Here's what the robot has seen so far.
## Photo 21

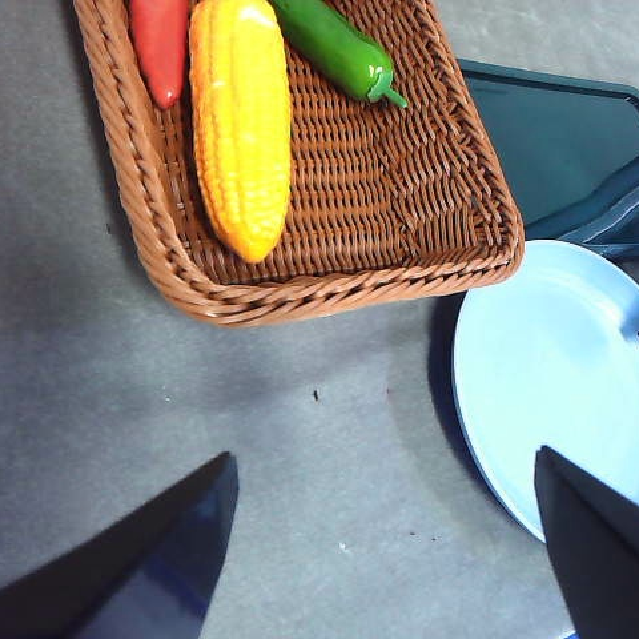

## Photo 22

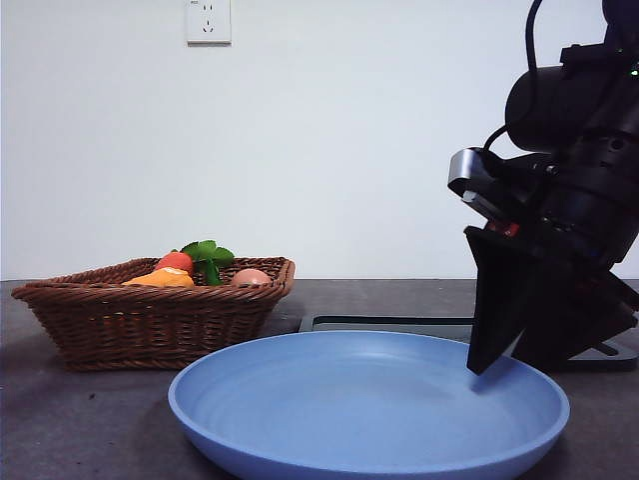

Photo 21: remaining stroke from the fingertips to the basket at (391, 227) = 24 cm.
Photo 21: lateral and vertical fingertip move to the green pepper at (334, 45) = Left 3 cm; up 10 cm.
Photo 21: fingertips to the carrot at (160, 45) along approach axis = 21 cm.
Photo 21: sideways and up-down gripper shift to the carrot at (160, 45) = Left 11 cm; up 9 cm.
